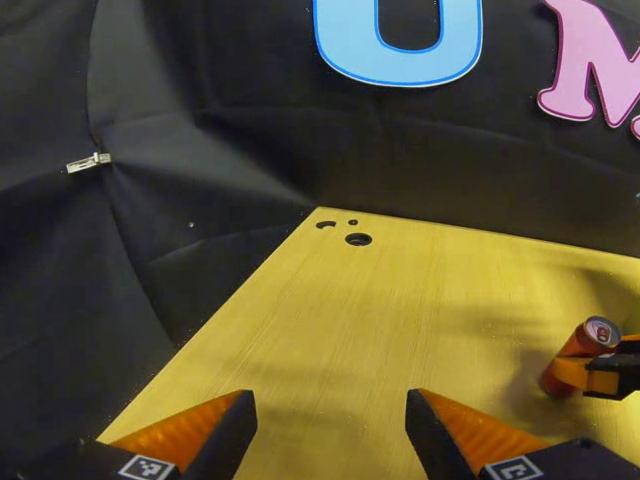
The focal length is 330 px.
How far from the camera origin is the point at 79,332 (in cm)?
53.8

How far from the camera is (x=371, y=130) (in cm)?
57.9

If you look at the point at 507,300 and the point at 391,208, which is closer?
the point at 507,300

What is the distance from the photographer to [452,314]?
44.3 cm

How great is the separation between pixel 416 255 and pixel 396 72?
0.393 m

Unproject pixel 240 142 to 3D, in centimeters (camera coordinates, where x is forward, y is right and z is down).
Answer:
(67.3, -17.8, -24.9)

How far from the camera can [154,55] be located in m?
0.514

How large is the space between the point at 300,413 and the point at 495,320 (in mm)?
325

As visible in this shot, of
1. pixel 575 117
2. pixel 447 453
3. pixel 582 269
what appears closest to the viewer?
pixel 447 453

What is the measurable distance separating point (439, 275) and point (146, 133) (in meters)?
0.676

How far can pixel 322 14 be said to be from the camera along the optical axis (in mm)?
437

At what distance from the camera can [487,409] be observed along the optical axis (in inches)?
11.12

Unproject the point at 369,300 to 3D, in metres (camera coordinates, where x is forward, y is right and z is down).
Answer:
(0.484, 0.077, 0.106)

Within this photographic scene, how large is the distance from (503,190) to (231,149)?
1.945 feet

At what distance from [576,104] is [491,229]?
1.214 ft

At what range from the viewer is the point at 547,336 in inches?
14.85

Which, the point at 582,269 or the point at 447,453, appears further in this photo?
the point at 582,269

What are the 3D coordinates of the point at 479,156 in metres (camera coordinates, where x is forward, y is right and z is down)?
(0.538, 0.301, -0.184)

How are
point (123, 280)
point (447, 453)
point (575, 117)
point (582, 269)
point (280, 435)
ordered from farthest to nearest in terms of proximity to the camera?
point (123, 280)
point (582, 269)
point (575, 117)
point (280, 435)
point (447, 453)

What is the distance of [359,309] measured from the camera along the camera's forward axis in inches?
18.24

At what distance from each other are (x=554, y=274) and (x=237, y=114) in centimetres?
76.2

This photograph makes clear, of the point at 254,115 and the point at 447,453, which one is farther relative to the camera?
the point at 254,115

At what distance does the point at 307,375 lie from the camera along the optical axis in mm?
347
